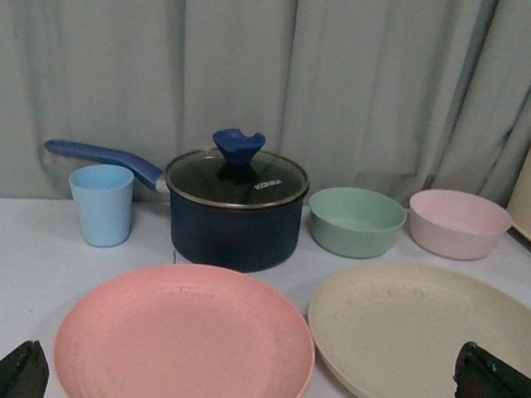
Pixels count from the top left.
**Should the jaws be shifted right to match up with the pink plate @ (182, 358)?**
Nope

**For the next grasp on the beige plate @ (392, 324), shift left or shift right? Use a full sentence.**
For alignment with the beige plate @ (392, 324), the direction of travel is right.

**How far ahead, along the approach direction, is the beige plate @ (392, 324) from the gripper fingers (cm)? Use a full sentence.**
The approach depth from the fingertips to the beige plate @ (392, 324) is about 31.5 cm.

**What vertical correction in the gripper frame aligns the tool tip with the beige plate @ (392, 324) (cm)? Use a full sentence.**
In gripper coordinates, the vertical correction needed to align with the beige plate @ (392, 324) is 25.4 cm down.

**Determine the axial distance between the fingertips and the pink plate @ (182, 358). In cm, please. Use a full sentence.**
The pink plate @ (182, 358) lies ahead of the gripper tips, along the gripper axis, by 27.0 cm.

